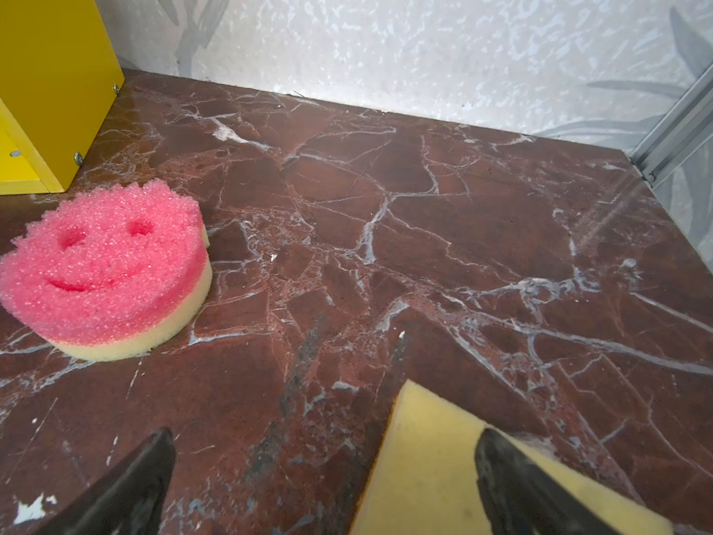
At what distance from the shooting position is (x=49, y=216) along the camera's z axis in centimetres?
15.7

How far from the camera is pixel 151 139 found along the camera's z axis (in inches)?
10.77

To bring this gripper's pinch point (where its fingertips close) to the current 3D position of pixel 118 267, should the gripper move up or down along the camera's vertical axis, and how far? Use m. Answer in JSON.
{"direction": "up", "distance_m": 0.051}

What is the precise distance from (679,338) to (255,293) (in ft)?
0.944

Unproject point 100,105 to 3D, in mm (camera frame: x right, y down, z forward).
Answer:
(-260, -154, 277)

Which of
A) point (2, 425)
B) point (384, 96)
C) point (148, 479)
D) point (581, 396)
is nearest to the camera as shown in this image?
point (148, 479)

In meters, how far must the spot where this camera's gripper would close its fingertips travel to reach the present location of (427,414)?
0.073

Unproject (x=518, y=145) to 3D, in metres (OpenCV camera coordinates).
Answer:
(0.178, -0.128, 0.363)

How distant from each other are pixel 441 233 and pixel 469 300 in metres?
0.061

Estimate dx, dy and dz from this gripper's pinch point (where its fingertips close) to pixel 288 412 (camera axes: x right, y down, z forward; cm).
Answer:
(-2.4, 2.1, 6.3)

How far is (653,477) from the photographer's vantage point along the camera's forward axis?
173 millimetres

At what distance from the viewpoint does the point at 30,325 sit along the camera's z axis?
0.415 ft

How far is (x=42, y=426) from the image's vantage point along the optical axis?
13.0 cm

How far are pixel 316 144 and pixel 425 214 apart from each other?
0.436 ft

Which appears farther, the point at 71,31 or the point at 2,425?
the point at 71,31

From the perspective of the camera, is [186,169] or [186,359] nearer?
[186,359]

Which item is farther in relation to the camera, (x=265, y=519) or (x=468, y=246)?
(x=468, y=246)

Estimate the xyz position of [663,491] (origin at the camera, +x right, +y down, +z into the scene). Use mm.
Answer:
(152, 105, 170)

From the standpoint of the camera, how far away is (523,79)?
0.379 metres

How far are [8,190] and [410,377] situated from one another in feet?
1.065

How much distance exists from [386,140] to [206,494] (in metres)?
0.318

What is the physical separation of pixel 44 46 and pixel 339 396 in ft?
1.060

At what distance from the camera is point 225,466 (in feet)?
0.449

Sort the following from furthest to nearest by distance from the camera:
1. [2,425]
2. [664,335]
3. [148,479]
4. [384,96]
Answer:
[384,96], [664,335], [2,425], [148,479]

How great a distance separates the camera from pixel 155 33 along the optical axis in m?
0.362

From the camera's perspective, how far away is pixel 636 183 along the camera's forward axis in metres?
0.345

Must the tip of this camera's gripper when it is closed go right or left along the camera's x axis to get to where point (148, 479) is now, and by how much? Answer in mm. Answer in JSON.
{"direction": "left", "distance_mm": 42}
